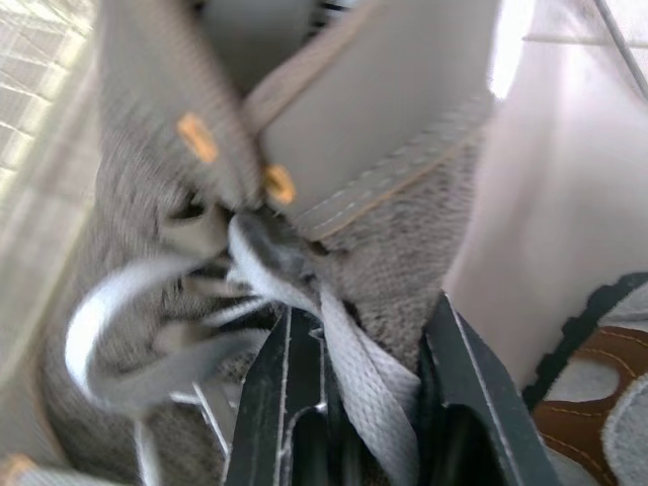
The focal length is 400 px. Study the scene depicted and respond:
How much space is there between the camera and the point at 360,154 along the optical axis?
0.056 meters

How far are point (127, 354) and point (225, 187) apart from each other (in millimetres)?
45

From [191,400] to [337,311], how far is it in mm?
42

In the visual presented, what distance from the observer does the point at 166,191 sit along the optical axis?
74 mm

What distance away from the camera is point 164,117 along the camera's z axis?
63 millimetres

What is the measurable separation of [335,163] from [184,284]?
0.144 feet

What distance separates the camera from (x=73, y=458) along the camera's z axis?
9.2 cm

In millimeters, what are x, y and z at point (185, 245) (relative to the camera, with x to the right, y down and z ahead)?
(-27, 0, 76)

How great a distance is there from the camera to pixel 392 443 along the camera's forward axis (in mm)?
61

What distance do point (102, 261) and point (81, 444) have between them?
44 mm

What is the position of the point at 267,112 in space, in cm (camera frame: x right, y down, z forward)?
(-0.8, -1.9, 5.6)

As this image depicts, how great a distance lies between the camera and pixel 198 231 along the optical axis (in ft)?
0.244

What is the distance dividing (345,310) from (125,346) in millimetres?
49

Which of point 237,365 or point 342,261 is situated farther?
point 237,365

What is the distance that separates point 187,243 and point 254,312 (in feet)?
0.066

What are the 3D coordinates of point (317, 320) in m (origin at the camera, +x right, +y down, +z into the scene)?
(-0.001, 0.013, 0.069)

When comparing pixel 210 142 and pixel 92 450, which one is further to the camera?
pixel 92 450

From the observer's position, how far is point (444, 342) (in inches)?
2.53

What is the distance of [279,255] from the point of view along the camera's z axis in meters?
0.075

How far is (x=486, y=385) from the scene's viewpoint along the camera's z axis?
0.198ft

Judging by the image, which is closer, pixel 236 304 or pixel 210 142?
pixel 210 142
